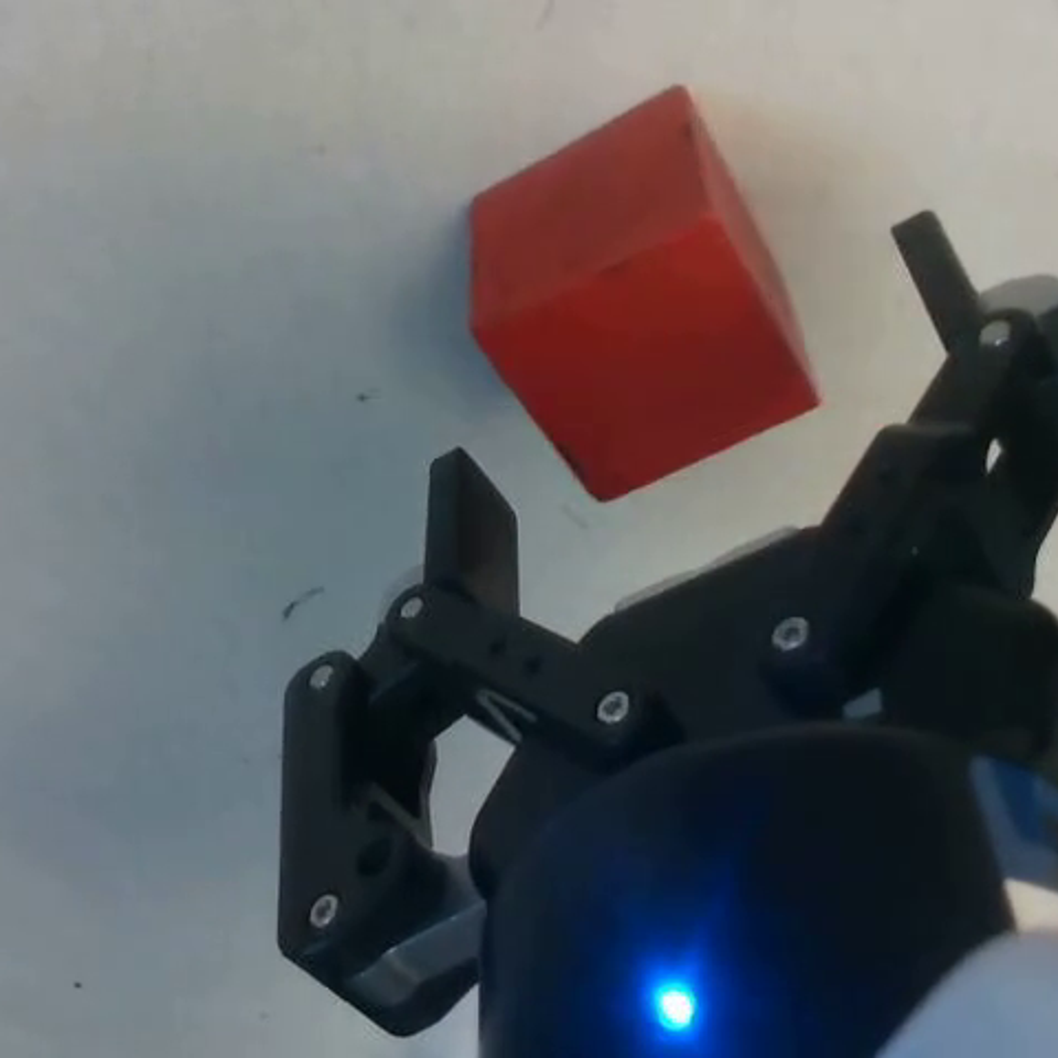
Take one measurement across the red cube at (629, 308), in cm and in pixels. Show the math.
Actual size: about 6.8 cm
Edges: (552, 154), (703, 456)
Size in pixels = sqrt((703 - 552)^2 + (456 - 154)^2) = 338 px
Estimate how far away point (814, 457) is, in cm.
32.6
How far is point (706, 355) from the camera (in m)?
0.245
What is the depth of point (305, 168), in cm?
27.3
